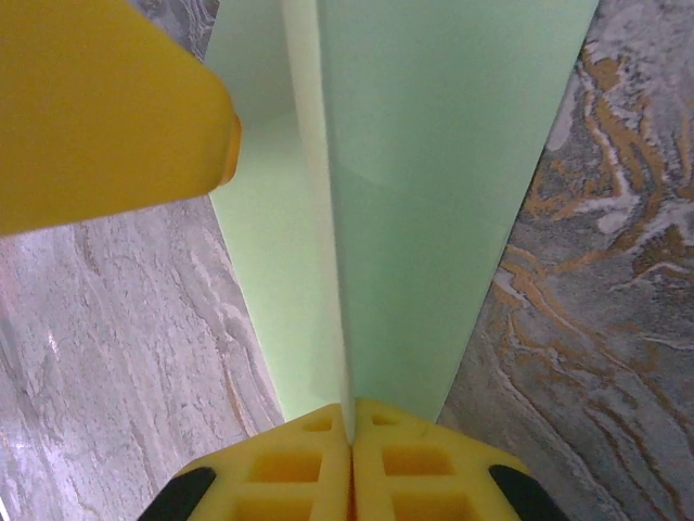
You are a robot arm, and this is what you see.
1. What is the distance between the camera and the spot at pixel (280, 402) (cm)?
11.8 cm.
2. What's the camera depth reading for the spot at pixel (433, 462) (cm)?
7.1 cm.
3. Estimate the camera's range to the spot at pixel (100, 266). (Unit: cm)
16.5 cm.
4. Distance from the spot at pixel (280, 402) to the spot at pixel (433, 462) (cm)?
5.8 cm.
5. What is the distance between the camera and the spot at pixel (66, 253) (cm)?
17.9 cm.
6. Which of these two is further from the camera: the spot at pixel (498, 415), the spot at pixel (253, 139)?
The spot at pixel (253, 139).
